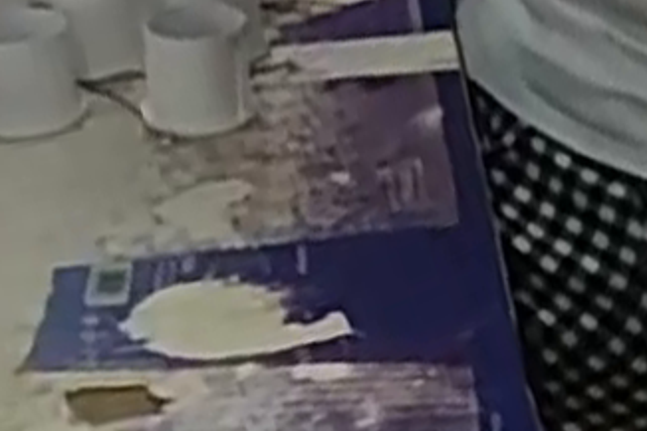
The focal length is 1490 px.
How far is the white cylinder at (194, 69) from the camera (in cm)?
75.3
